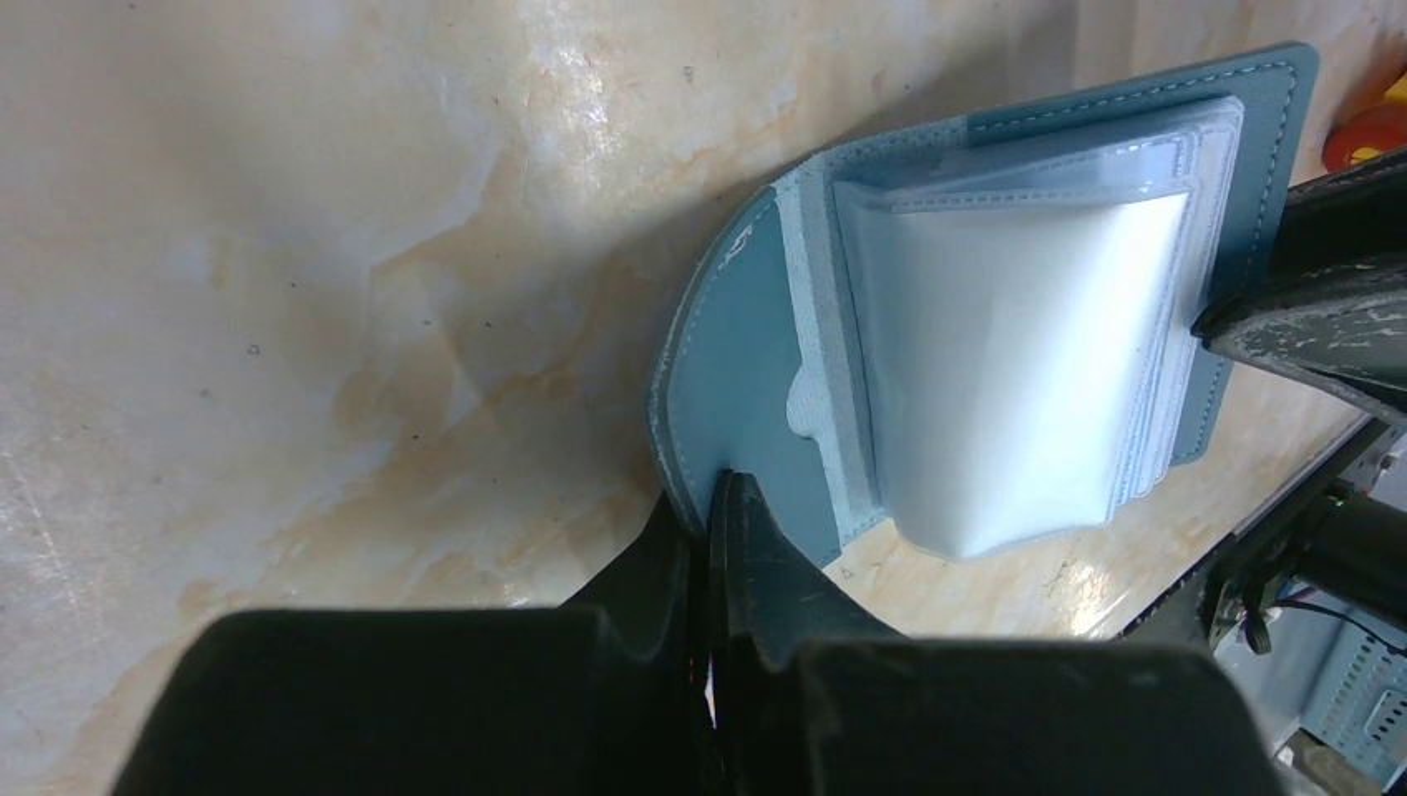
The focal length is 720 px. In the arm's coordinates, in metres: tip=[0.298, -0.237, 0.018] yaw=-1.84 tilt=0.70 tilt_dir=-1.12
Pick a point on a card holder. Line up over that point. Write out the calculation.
Card holder: at (747, 355)
Where the gripper would land: (697, 475)
Error right in the picture ≈ 0.007 m
Error up in the picture ≈ 0.028 m
Picture right, in the arm's axes = (cos(yaw), sin(yaw)) = (cos(-1.84), sin(-1.84)) = (-0.266, -0.964)
Picture up, in the arm's axes = (-sin(yaw), cos(yaw)) = (0.964, -0.266)
Move = error right · picture right + error up · picture up = 0.007 · (-0.266, -0.964) + 0.028 · (0.964, -0.266) = (0.025, -0.014) m
Goal = tip + move = (0.298, -0.237) + (0.025, -0.014) = (0.323, -0.251) m
Length of the move = √(0.025² + (-0.014)²) = 0.029 m
Lined up to begin with (within 0.02 m)? 0.029 ≥ 0.02, so no
